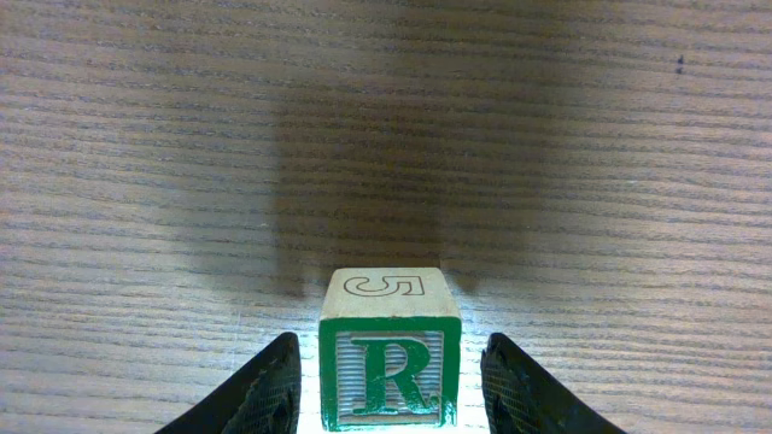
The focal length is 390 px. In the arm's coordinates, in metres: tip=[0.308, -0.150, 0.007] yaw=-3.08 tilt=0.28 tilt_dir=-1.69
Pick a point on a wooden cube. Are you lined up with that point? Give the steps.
Wooden cube: pixel (390, 324)
Going straight down, the gripper lands at: (385, 355)
Gap right in the image ~ 0.001 m
Gap up in the image ~ 0.014 m
Image right, in the arm's axes = (cos(yaw), sin(yaw)) = (cos(-3.08), sin(-3.08)) = (-0.998, -0.062)
Image up, in the arm's axes = (-sin(yaw), cos(yaw)) = (0.062, -0.998)
Move = gap right * image right + gap up * image up = 0.001 * (-0.998, -0.062) + 0.014 * (0.062, -0.998) = (0.000, -0.014) m
Target = tip + move = (0.308, -0.150) + (0.000, -0.014) = (0.308, -0.164) m
Length of the move = sqrt(0.000**2 + (-0.014)**2) = 0.014 m
Lined up (within 0.02 m)? 0.014 < 0.02, so yes
